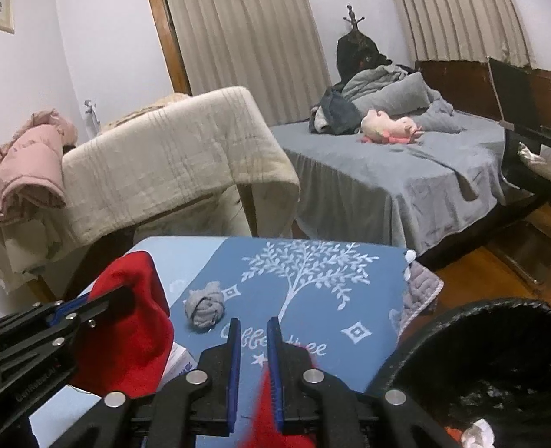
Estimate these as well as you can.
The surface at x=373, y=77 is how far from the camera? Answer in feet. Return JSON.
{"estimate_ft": 4.8}
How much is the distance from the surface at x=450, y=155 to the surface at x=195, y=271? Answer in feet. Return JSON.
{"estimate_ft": 3.4}
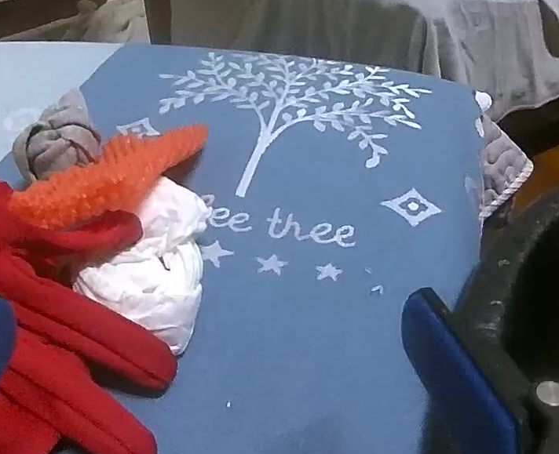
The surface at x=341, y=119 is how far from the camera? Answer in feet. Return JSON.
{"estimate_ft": 1.1}
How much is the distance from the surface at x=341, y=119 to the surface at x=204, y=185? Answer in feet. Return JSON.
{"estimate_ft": 0.4}
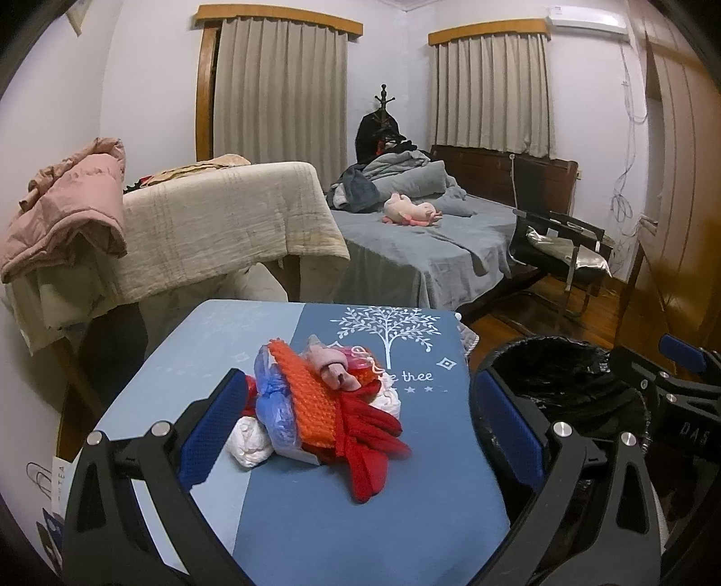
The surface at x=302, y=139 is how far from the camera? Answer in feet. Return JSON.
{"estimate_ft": 8.1}
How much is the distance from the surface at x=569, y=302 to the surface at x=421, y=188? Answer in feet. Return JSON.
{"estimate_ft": 4.4}
